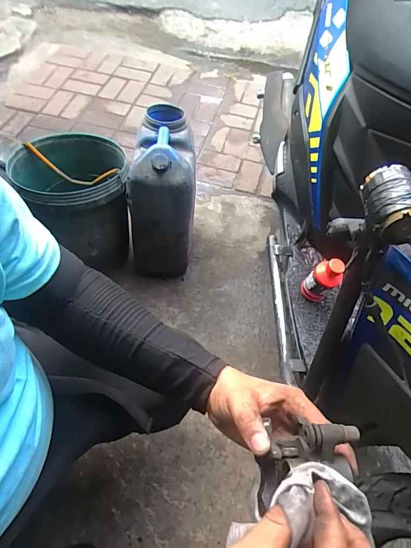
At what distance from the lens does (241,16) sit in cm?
237.5

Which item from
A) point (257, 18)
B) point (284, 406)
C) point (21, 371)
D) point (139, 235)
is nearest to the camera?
point (284, 406)

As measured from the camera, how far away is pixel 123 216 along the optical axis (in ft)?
3.33

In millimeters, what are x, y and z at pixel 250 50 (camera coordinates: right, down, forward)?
(285, -1419, 2145)

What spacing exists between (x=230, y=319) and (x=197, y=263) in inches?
9.69

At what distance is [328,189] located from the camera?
72.7 centimetres

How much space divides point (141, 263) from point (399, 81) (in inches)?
32.00

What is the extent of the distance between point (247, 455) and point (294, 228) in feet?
1.78

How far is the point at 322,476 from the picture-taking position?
24.3 cm

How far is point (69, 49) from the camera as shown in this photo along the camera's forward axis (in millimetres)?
2079

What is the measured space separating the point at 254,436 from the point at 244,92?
202.2 centimetres

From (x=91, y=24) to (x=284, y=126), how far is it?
196.6 centimetres

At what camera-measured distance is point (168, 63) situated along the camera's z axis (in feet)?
6.94

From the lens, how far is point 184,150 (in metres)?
0.98

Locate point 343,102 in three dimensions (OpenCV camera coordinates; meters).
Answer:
(0.279, -0.345, 0.680)

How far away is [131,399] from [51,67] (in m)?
2.18

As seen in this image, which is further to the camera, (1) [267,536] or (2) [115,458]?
(2) [115,458]

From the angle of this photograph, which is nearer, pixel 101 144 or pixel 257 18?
pixel 101 144

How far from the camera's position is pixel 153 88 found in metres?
1.90

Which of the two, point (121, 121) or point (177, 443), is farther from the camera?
point (121, 121)

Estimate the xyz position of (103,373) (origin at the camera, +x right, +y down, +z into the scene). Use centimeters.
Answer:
(-15.5, 15.2, 52.4)

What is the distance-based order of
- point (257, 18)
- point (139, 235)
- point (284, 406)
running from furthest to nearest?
1. point (257, 18)
2. point (139, 235)
3. point (284, 406)

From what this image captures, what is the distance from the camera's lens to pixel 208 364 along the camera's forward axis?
366 millimetres
